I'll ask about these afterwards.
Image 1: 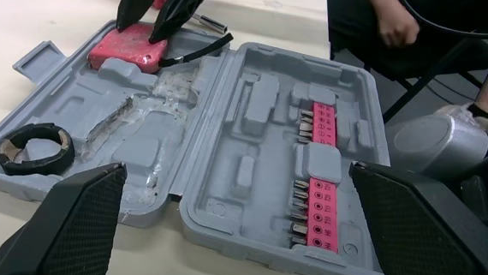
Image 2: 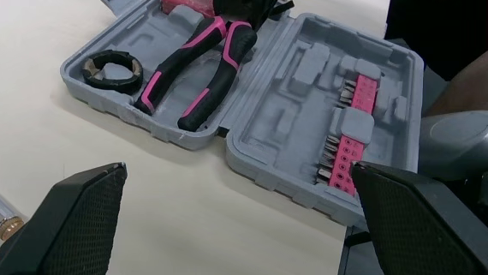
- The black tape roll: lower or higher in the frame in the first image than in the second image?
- lower
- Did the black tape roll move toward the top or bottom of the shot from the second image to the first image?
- bottom
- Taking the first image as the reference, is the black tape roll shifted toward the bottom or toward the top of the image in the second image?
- toward the top
